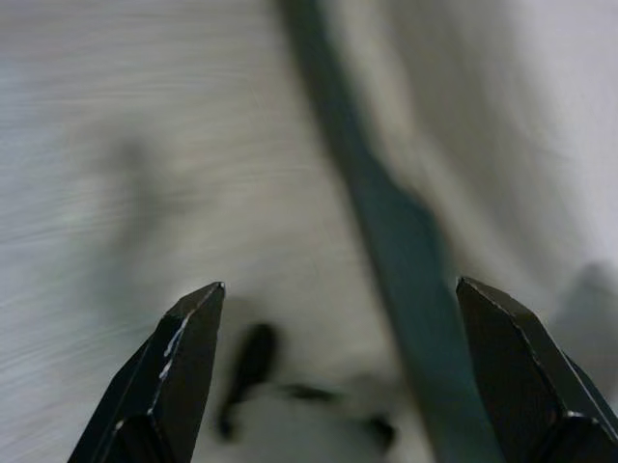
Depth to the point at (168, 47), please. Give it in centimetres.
The camera is 69.1 cm from the point at (168, 47).
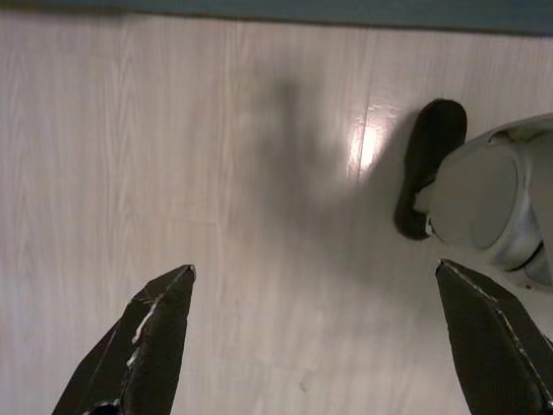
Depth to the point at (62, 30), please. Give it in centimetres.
The camera is 62.7 cm from the point at (62, 30).
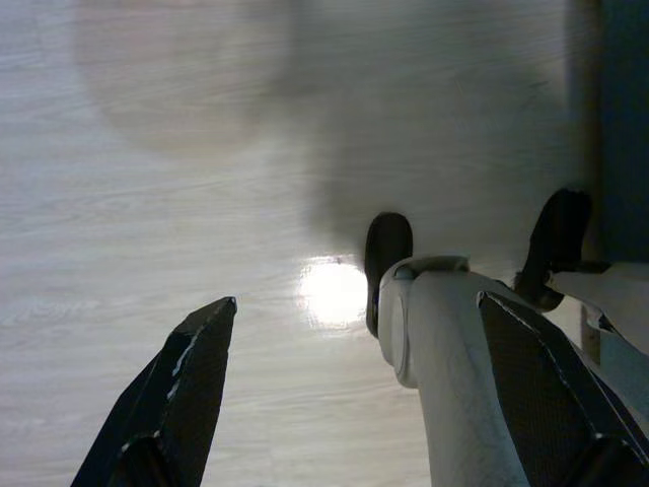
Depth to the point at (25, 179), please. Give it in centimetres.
The camera is 60.9 cm from the point at (25, 179).
